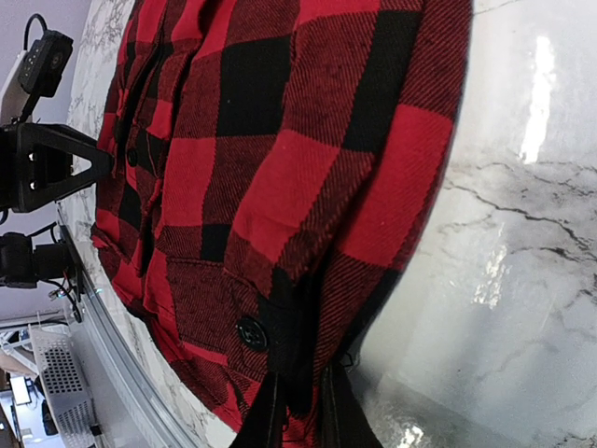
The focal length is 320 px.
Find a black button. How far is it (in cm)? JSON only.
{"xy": [252, 333], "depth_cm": 9.5}
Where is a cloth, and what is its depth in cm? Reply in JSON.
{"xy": [239, 251], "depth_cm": 9.4}
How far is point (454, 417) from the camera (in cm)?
7.3
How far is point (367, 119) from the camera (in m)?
0.074
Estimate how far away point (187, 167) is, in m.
0.129
